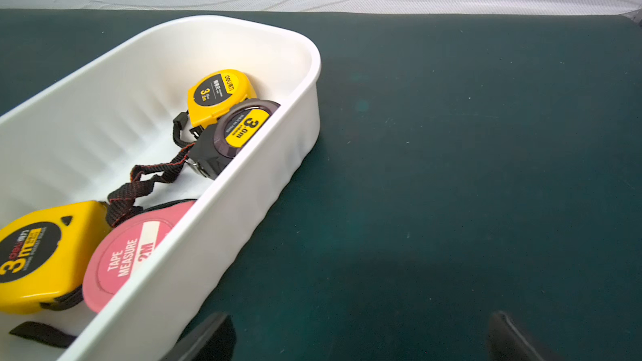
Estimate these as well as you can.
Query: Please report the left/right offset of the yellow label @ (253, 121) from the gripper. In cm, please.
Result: 7.6cm left
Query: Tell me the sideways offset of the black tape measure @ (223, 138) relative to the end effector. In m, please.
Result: 0.095m left
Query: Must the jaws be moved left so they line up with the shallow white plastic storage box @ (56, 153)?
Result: Yes
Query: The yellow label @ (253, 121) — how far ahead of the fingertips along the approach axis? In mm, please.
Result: 137mm
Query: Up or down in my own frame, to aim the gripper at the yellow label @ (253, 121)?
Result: Up
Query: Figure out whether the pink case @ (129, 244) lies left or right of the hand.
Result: Left
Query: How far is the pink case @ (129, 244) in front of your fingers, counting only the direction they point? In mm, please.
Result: 64mm
